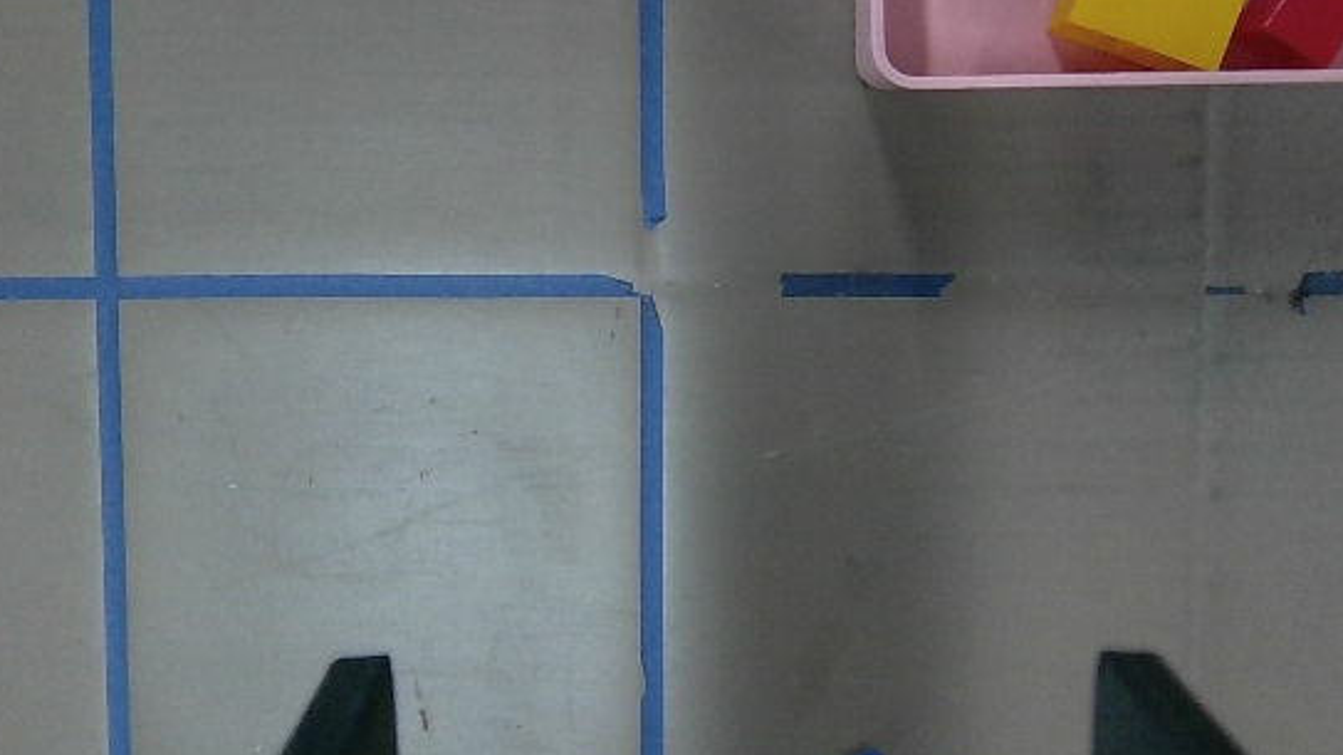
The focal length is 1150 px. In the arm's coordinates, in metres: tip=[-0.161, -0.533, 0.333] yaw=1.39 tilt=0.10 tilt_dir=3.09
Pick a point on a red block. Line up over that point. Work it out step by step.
Red block: pixel (1312, 1)
Spot straight below the gripper: (708, 377)
Offset right in the image ≈ 0.241 m
Offset up in the image ≈ 0.150 m
Image right, in the arm's axes = (cos(yaw), sin(yaw)) = (cos(1.39), sin(1.39)) = (0.180, 0.984)
Image up, in the arm's axes = (-sin(yaw), cos(yaw)) = (-0.984, 0.180)
Move = offset right × image right + offset up × image up = 0.241 × (0.180, 0.984) + 0.150 × (-0.984, 0.180) = (-0.104, 0.264) m
Goal = tip + move = (-0.161, -0.533) + (-0.104, 0.264) = (-0.265, -0.269) m
Length of the move = √((-0.104)² + 0.264²) = 0.284 m
Lined up before the move (within 0.02 m)? 0.284 ≥ 0.02, so no
